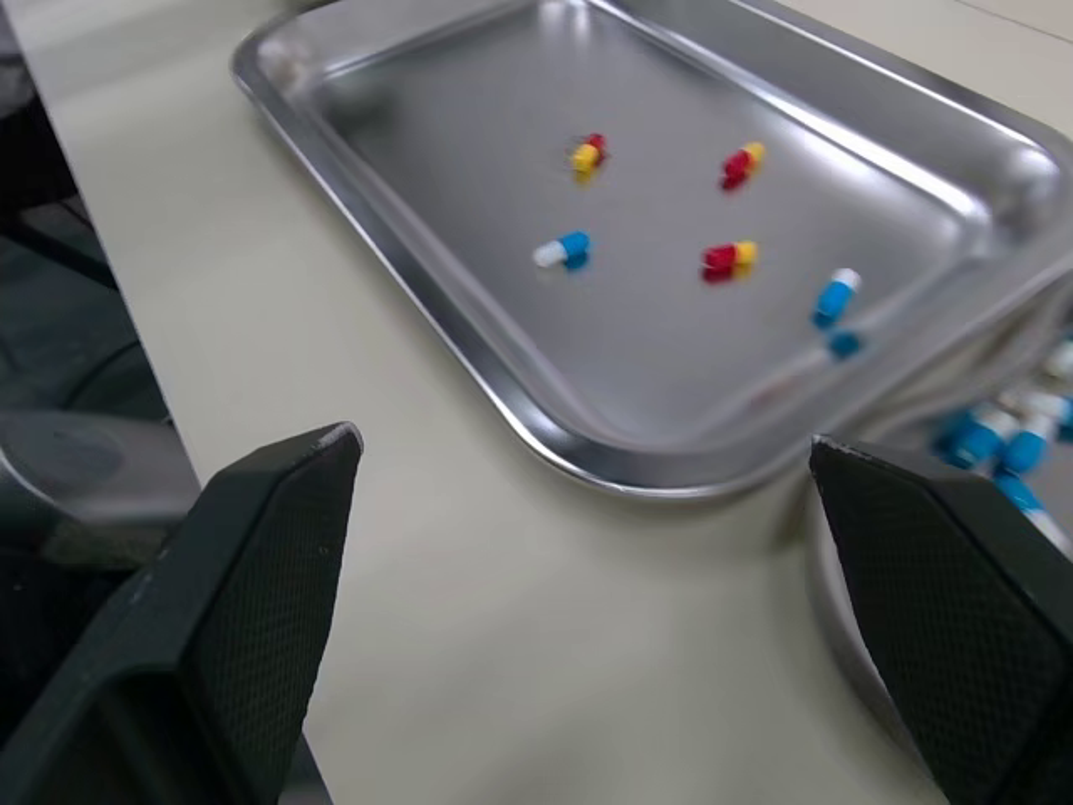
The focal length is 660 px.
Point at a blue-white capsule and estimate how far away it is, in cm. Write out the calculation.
Pixel: (844, 284)
Edges: (818, 325), (852, 270)
Span in pixels = √((852 − 818)² + (325 − 270)²) = 65 px
Real span ≈ 2.1 cm
Depth = focal length × real span / span in pixels = 660 × 2.1 / 65 = 21.3 cm
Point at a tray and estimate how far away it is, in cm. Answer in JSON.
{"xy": [654, 381], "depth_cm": 20.0}
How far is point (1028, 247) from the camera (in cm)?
18.8
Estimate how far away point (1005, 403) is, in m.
0.180
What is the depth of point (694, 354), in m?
0.205
